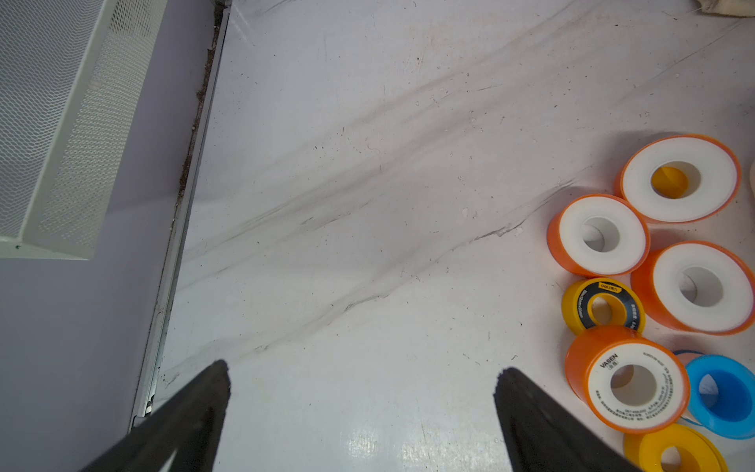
**Question:** Pulling the black-and-yellow spool at pixel (627, 313) to centre it in the picture: is the leading edge its left or right side?
(A) right (B) left
**Answer:** B

**Question:** If the gripper slid straight sideways into the black-and-yellow spool at pixel (627, 313), which side of the black-and-yellow spool at pixel (627, 313), as the camera sees it, would not take the hit, left or right?
(A) right (B) left
**Answer:** A

**Question:** Scanning the photo from top to bottom, do you reach the yellow spool at pixel (667, 438) after the black-and-yellow spool at pixel (627, 313)?
(A) no (B) yes
**Answer:** B

